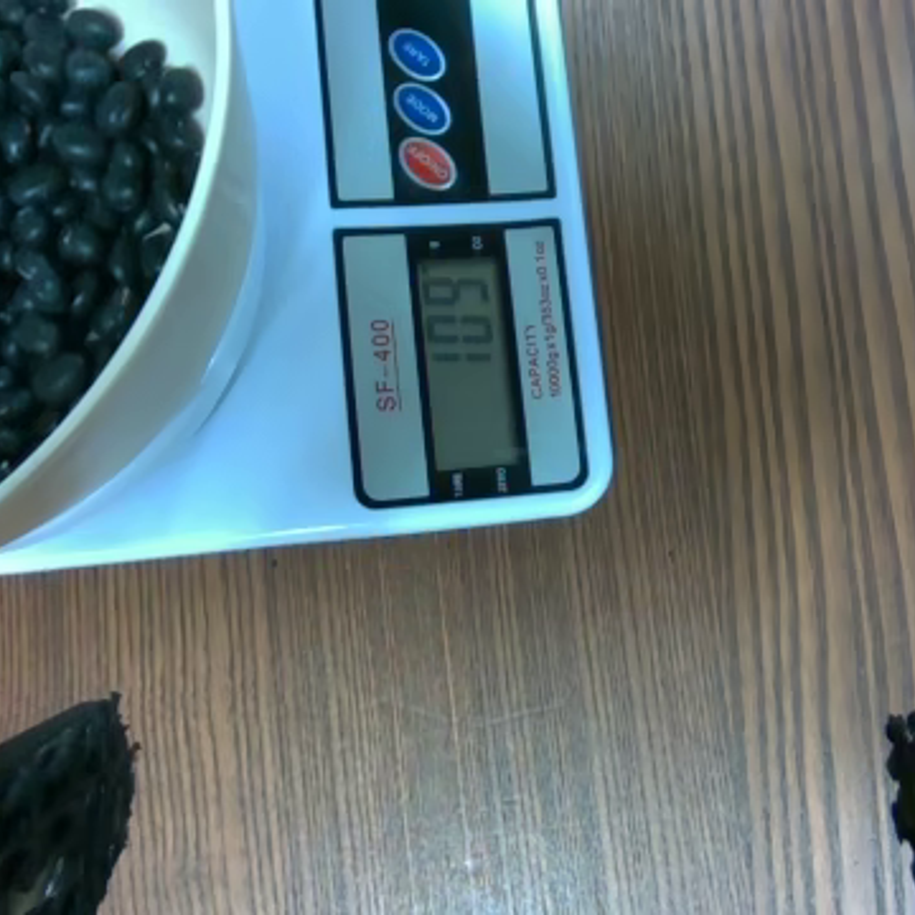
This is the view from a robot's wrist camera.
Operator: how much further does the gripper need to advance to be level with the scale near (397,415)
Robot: about 112 mm
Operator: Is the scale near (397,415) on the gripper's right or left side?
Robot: left
